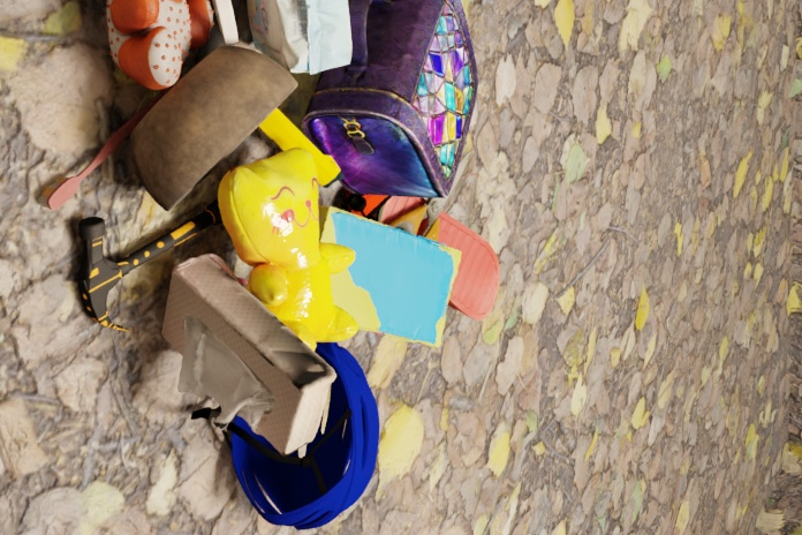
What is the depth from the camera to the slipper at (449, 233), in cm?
134.2
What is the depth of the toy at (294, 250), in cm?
101.1
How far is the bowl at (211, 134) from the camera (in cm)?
92.6
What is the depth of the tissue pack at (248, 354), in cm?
94.8
